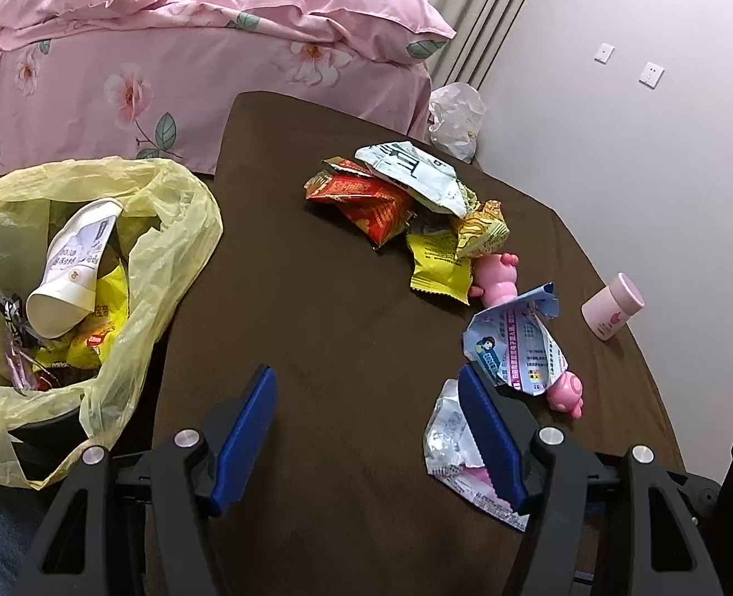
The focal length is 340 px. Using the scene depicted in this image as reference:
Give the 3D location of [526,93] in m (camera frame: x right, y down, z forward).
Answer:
(0.816, -1.035, 1.368)

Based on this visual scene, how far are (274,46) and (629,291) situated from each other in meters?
0.547

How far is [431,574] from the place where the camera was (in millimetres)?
115

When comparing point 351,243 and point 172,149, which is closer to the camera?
point 351,243

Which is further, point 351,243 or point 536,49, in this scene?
point 536,49

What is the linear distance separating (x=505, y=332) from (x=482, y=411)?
127mm

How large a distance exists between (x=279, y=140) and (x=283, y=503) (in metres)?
0.290

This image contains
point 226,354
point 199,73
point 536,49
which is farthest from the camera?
point 536,49

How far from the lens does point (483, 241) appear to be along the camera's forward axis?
219mm

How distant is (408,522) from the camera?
0.426ft

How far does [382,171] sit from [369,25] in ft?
0.986

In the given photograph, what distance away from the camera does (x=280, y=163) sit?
0.856 ft

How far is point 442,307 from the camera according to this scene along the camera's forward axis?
232 millimetres

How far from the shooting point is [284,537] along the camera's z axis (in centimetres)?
10.7

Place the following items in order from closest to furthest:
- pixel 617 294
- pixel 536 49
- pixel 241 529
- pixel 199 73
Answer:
pixel 241 529
pixel 617 294
pixel 199 73
pixel 536 49

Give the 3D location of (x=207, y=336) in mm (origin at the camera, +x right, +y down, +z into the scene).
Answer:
(-75, 19, 147)

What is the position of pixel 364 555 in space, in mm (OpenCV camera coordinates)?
(-1, 108, 113)

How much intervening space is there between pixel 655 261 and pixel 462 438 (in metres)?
0.902

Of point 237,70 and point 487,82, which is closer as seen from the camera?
point 237,70

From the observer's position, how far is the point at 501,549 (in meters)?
0.134

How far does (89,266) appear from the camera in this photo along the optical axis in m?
0.156

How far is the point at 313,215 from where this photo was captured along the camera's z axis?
9.20 inches

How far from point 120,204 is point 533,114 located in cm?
166.8
